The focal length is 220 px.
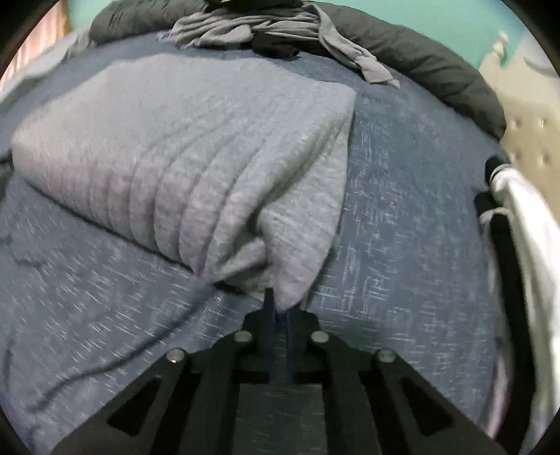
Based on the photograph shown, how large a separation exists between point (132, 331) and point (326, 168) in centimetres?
17.7

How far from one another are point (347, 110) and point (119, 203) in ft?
0.73

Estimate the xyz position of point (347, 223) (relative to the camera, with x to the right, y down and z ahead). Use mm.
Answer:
(56, -13, 168)

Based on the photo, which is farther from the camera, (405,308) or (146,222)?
(405,308)

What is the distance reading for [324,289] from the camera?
14.2 cm

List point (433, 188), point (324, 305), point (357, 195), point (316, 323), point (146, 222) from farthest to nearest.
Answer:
1. point (433, 188)
2. point (357, 195)
3. point (324, 305)
4. point (146, 222)
5. point (316, 323)

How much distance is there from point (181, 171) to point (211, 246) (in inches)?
1.76

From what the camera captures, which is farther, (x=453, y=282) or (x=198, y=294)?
(x=453, y=282)

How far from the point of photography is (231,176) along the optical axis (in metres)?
0.11

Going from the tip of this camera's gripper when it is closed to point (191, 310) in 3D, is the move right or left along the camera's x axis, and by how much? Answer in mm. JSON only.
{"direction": "left", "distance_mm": 56}

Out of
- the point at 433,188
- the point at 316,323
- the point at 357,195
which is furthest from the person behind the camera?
the point at 433,188

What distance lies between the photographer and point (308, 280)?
11.4cm

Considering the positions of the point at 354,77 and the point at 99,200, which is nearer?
the point at 99,200

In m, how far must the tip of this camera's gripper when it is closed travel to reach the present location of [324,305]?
0.03

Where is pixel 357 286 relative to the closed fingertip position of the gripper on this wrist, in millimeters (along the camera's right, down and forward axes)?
(56, -2, 17)

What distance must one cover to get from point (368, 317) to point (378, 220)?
8.5 cm

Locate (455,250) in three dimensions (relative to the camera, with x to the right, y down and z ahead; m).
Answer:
(0.191, 0.011, 0.174)

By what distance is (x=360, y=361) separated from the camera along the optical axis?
0.07 meters

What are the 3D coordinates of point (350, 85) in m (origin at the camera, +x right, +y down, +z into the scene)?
(0.136, -0.294, 0.314)

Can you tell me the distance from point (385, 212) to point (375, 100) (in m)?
0.27

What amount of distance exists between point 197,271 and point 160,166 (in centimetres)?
6.8

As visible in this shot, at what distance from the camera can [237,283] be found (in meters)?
0.12

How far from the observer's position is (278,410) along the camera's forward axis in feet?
0.33

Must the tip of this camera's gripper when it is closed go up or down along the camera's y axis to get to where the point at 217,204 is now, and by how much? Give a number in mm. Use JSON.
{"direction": "up", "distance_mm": 54}

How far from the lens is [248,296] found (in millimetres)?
132

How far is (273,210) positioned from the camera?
0.12 metres

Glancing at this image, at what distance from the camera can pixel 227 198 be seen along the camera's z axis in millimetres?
107
